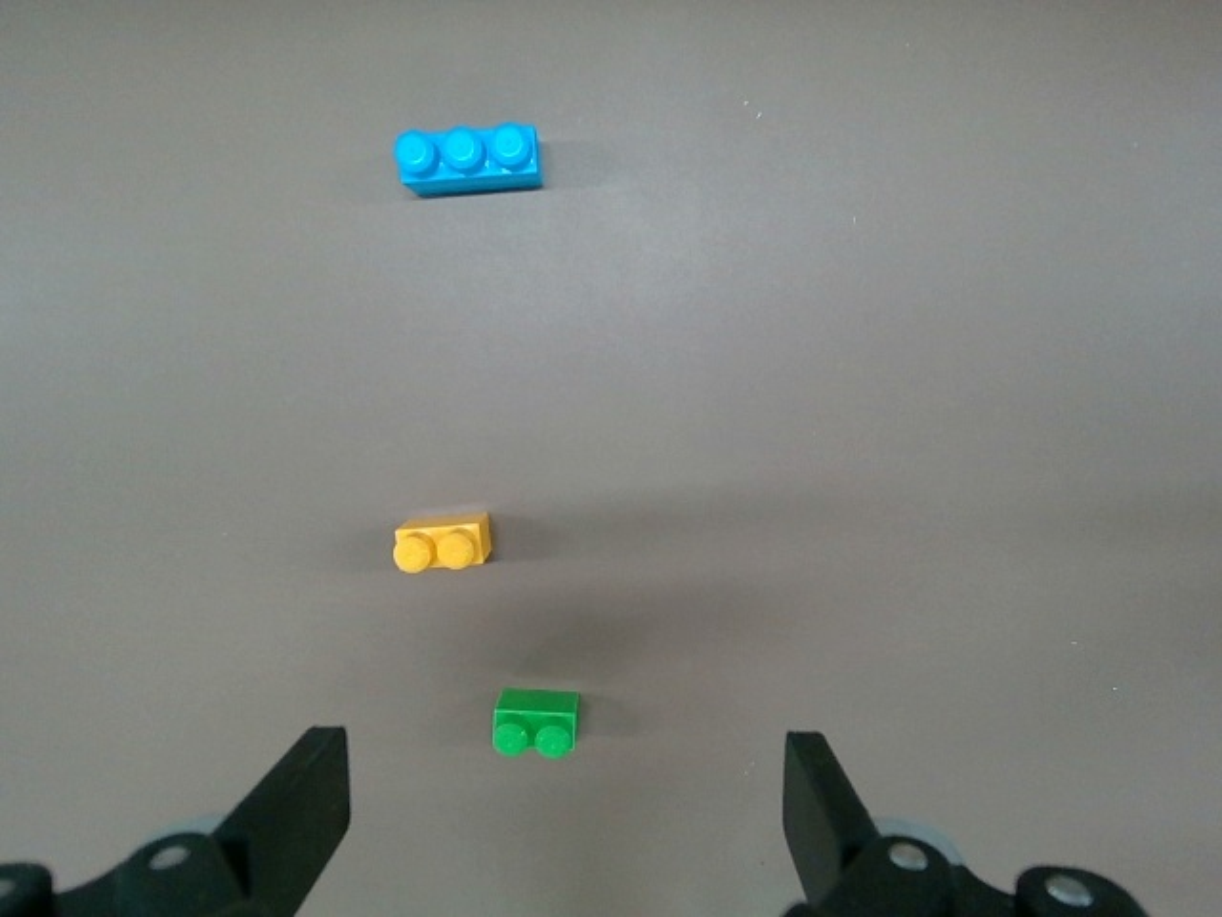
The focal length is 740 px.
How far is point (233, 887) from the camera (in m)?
0.097
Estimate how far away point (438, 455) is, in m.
0.570
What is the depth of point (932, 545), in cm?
58.3
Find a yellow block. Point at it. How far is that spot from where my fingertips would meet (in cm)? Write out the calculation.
Where the fingertips would meet: at (570, 746), depth ≈ 16.4 cm
Yellow block: at (455, 543), depth ≈ 53.5 cm
Forward = object depth − fingertip depth = 53.5 − 16.4 = 37.1 cm
Right of the fingertips ≈ -10.6 cm
Down from the fingertips ≈ -0.7 cm
Distance = √(forward² + right² + down²) = √(37.1² + (-10.6)² + (-0.7)²) = 38.6 cm
